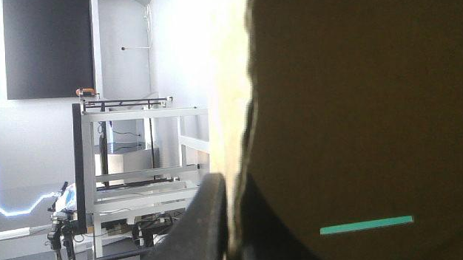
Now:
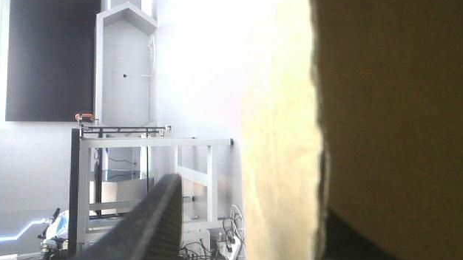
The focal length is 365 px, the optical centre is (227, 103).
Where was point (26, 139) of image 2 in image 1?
[30, 116]
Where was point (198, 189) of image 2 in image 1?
[202, 157]
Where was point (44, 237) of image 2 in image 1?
[53, 210]
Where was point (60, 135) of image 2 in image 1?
[62, 111]
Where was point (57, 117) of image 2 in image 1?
[58, 93]
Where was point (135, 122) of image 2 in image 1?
[137, 95]
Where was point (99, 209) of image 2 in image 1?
[106, 180]
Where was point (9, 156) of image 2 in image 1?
[15, 133]
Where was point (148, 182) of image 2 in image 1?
[153, 153]
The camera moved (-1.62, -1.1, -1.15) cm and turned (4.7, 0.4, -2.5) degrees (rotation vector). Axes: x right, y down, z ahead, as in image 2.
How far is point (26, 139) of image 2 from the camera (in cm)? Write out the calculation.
Match in image 1: (30, 116)
Lens distortion: small
With the camera's turn undone = (30, 116) rotated by (-4.7, -0.4, 2.5) degrees = (25, 137)
Disparity in y = 137 − 139 = -2 px, too small to triangulate
Depth by eye ≈ 400.4 cm
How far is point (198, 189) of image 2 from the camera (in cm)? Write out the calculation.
Match in image 1: (202, 157)
Lens distortion: small
With the camera's turn undone = (202, 157) rotated by (-4.7, -0.4, 2.5) degrees = (196, 187)
Disparity in x = 196 − 198 = -2 px, too small to triangulate
Depth by eye ≈ 312.1 cm
